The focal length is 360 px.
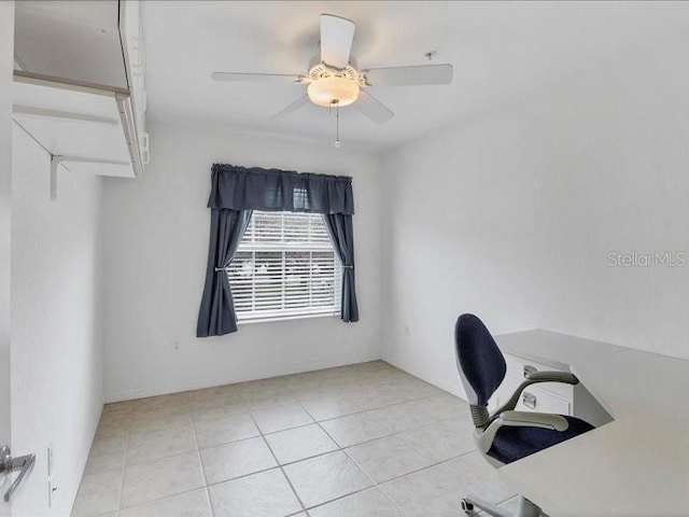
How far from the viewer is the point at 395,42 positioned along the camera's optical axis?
6.77ft

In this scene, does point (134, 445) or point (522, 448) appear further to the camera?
point (134, 445)

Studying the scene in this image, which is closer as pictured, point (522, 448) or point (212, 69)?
point (522, 448)

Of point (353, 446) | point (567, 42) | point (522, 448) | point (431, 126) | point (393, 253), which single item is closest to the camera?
point (522, 448)

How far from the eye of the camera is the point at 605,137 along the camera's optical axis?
2320 millimetres

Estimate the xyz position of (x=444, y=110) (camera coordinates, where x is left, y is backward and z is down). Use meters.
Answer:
(-0.85, -3.08, -1.26)

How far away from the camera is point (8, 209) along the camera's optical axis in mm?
809

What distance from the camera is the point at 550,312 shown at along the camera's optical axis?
2646mm

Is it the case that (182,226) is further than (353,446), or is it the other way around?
(182,226)

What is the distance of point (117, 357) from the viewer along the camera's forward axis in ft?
10.8

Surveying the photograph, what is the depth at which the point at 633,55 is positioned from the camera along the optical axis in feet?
7.09

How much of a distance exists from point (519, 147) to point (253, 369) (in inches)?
130

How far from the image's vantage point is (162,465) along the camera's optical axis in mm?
2326

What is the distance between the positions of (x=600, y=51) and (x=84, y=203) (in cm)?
333

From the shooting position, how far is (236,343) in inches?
149

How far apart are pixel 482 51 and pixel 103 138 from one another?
2.07 metres

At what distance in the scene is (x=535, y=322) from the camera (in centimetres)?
275

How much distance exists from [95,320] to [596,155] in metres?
3.80

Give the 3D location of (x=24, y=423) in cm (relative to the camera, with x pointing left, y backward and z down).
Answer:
(112, -126, 58)

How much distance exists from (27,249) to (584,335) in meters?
3.07

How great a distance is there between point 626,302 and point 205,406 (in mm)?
3301

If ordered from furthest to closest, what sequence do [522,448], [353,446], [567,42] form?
[353,446]
[567,42]
[522,448]

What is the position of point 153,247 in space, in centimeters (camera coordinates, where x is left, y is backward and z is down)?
(181, -341, -11)
